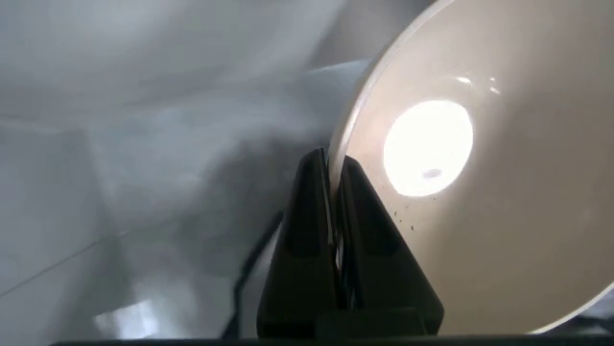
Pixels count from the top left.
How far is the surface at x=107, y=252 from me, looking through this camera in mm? Approx. 631 millimetres
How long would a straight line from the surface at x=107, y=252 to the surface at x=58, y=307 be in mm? Approx. 168 millimetres
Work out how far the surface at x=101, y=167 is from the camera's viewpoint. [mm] Approx. 659 millimetres
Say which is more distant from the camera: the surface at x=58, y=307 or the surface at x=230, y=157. The surface at x=230, y=157
